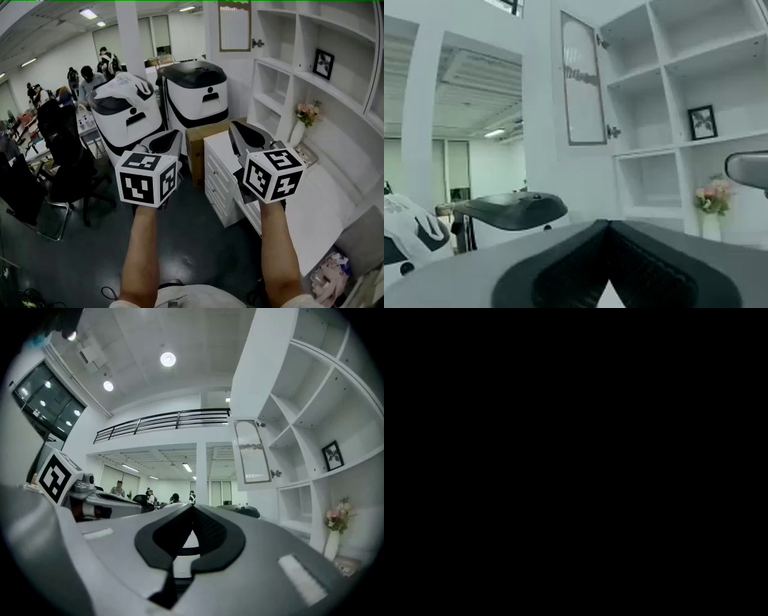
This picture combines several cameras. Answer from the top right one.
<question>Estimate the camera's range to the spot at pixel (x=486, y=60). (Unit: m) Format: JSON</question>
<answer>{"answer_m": 2.143}</answer>
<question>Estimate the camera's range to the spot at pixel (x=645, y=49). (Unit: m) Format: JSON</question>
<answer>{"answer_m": 0.951}</answer>
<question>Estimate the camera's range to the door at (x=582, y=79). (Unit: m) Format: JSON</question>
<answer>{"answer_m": 0.763}</answer>
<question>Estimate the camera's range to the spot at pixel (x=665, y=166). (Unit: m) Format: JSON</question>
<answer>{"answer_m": 0.921}</answer>
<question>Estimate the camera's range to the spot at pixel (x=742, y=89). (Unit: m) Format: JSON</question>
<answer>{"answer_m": 0.651}</answer>
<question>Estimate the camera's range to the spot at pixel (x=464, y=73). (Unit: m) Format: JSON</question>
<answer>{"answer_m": 2.364}</answer>
